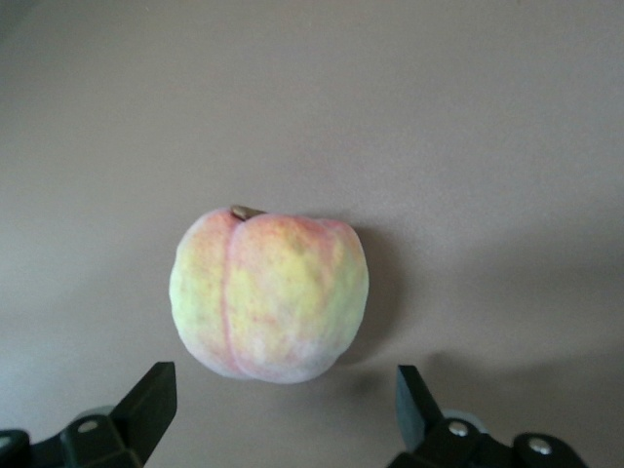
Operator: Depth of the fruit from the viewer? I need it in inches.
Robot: The depth at the fruit is 4.9 inches.
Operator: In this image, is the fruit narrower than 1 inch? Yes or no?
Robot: No.
